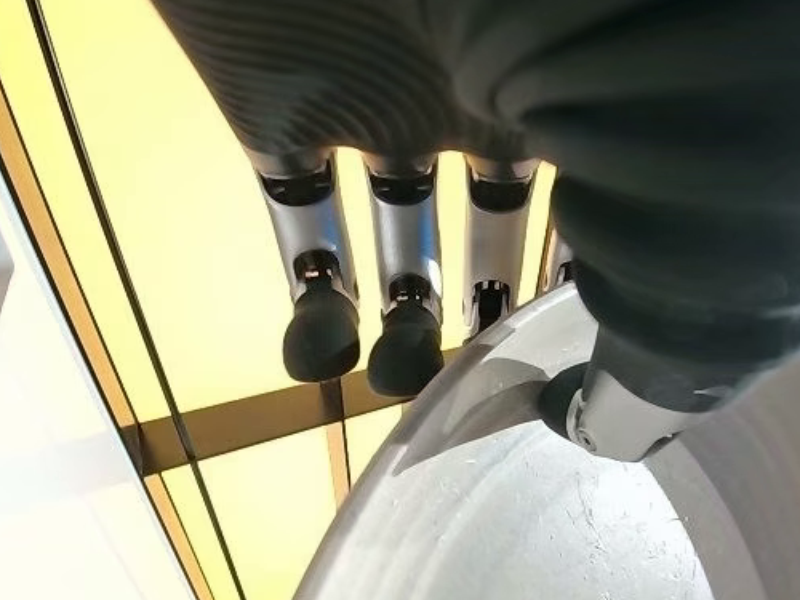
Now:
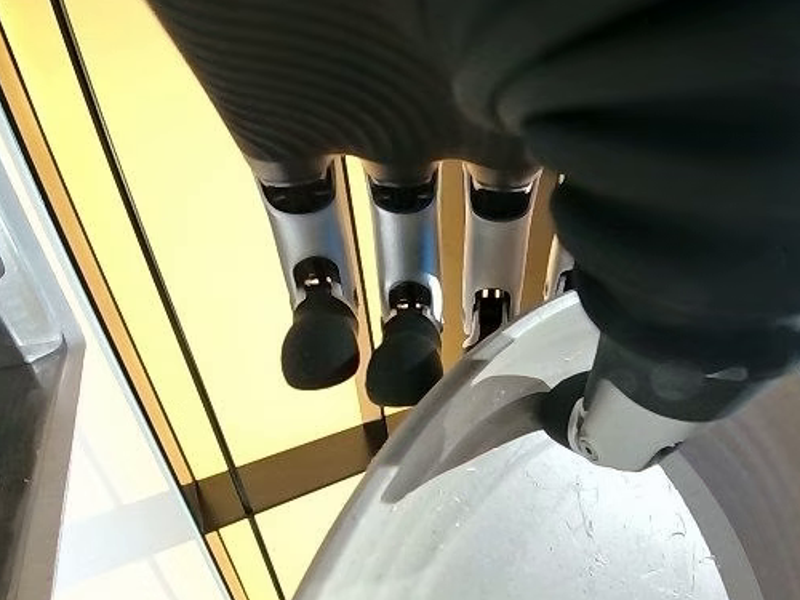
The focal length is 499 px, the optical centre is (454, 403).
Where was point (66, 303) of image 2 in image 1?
out of view
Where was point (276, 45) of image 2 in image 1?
on the gripper
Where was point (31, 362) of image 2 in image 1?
out of view
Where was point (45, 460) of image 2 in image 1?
out of view
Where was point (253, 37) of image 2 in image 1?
on the gripper
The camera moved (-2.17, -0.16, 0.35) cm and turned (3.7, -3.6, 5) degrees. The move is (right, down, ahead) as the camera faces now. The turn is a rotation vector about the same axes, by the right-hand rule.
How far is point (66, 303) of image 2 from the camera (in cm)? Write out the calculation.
Same point in image 1: out of view, so can't triangulate
Depth ≈ 39.7 cm
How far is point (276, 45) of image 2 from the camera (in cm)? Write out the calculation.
Same point in image 1: it moves with the camera, so can't triangulate
Depth ≈ 6.4 cm
